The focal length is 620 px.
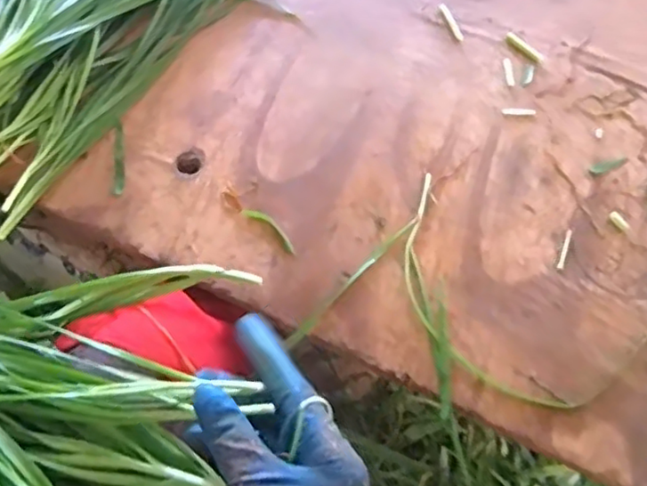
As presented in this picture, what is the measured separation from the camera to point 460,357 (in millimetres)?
424

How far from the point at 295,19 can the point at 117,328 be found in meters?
0.32

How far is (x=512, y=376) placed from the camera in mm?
428

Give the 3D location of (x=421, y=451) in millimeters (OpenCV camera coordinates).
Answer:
(81, 186, 618)

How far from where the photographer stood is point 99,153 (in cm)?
46.3

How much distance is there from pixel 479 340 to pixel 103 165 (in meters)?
0.29

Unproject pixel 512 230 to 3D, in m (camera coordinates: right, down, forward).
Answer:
(0.129, -0.013, 0.477)

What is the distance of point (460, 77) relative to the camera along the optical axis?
533mm

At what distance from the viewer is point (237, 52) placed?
0.52m

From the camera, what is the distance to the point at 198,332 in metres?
0.42

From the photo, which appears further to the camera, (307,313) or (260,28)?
(260,28)

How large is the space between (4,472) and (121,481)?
0.201 feet

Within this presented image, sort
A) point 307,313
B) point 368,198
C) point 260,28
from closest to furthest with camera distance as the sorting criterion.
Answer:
1. point 307,313
2. point 368,198
3. point 260,28

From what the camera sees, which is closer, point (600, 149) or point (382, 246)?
point (382, 246)

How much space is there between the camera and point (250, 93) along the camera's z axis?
50.1cm

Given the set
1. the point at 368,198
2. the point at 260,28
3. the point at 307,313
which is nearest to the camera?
the point at 307,313

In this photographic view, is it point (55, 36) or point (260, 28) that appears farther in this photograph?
point (260, 28)

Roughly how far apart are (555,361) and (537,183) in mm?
134

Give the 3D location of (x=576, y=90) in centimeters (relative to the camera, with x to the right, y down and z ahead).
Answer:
(19.9, -12.8, 53.9)

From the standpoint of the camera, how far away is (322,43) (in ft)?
1.77

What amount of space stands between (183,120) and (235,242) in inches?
4.57

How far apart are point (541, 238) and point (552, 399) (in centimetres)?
11.2

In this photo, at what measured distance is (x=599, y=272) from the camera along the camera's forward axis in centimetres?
47.0
